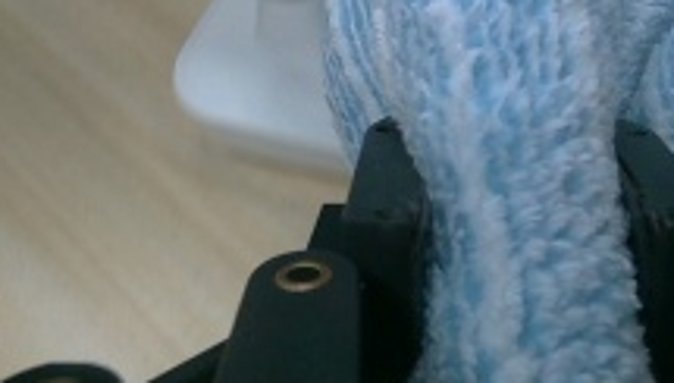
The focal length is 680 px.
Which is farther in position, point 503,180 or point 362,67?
point 362,67

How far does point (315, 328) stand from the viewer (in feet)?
0.208

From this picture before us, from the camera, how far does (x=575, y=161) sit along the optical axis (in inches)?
2.94

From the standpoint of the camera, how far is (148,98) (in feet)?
0.571

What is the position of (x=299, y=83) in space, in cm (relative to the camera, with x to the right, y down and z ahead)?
(-0.8, -2.5, 15.7)

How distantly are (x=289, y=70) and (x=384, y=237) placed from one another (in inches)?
3.70

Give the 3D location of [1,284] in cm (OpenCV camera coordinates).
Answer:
(-6.9, 1.9, 15.9)

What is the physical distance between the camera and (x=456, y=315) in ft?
0.244

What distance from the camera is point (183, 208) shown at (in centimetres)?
15.6

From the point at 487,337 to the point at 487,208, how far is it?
0.014 meters

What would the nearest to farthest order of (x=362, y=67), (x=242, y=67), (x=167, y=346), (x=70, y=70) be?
(x=362, y=67), (x=167, y=346), (x=242, y=67), (x=70, y=70)

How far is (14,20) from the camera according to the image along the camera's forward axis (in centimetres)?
19.9

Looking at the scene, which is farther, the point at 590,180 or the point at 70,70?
the point at 70,70

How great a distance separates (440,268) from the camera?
77mm

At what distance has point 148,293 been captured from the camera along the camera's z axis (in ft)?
0.488

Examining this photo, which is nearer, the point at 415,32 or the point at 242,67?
the point at 415,32

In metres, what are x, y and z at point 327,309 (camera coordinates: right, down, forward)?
(-0.001, 0.011, 0.066)

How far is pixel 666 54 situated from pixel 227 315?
0.095 meters

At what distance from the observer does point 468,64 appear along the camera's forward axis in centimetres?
7.8

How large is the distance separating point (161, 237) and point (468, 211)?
0.306ft

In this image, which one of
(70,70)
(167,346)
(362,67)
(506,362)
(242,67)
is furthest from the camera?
(70,70)
